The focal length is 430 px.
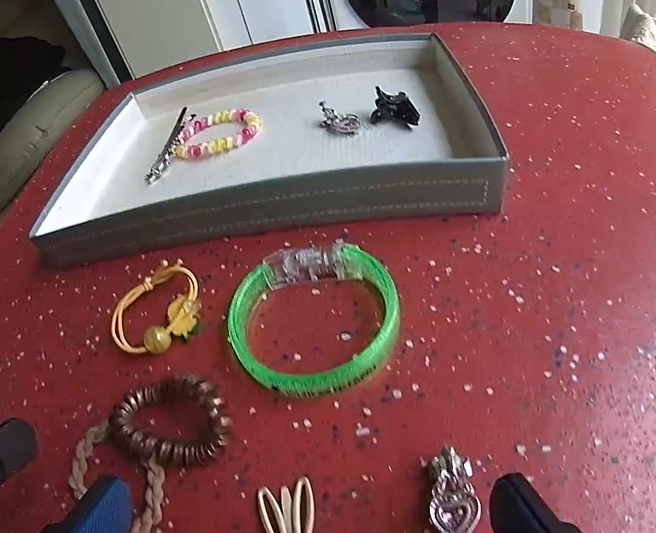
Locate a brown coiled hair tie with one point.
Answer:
[173,420]

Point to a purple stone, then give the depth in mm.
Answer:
(451, 518), 121 mm

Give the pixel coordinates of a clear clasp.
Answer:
(306,265)

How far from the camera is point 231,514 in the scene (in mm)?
138

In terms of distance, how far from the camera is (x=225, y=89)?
37.6cm

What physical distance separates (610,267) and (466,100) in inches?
5.61

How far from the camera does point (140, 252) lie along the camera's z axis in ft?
0.81

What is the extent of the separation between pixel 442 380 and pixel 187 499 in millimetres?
114

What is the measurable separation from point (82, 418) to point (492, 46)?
48.0 centimetres

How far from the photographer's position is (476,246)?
0.20 meters

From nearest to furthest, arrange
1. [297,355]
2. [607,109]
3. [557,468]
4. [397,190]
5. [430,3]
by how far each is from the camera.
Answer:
1. [557,468]
2. [297,355]
3. [397,190]
4. [607,109]
5. [430,3]

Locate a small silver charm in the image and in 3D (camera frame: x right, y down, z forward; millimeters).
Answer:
(340,118), at (9, -105, 290)

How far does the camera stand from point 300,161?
0.27m

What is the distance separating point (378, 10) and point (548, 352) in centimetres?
124.9

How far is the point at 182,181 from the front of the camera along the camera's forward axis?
28.8cm

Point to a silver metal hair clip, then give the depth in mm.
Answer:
(166,148), 303 mm

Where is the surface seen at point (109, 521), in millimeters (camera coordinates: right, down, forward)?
(-55, 60, 81)

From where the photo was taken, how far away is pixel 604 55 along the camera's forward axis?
369mm

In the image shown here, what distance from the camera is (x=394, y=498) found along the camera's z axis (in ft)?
0.44

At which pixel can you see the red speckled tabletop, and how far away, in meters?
[631, 299], 0.170 meters

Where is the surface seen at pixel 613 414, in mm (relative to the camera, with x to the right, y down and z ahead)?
(117, 53, 137)

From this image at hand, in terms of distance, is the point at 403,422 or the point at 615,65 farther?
the point at 615,65

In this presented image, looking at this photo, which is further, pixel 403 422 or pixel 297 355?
pixel 297 355
